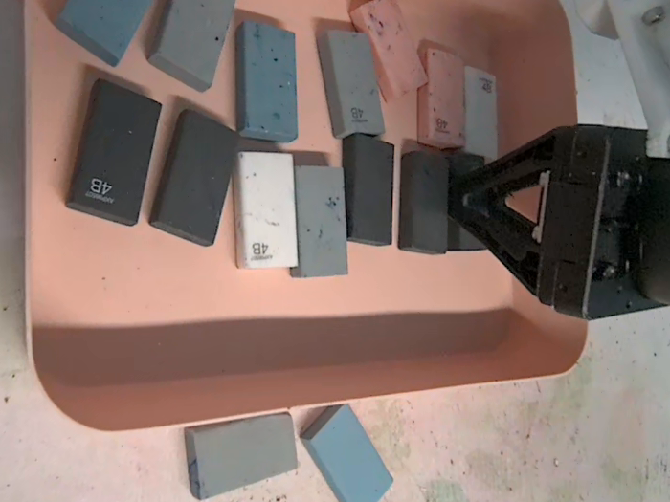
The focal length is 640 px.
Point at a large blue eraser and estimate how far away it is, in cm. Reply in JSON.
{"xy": [346, 457], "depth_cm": 28.3}
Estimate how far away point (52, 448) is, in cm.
22.5
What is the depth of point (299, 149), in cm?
28.6
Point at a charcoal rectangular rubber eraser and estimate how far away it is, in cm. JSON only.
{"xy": [122, 114], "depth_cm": 23.4}
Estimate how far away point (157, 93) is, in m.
0.253
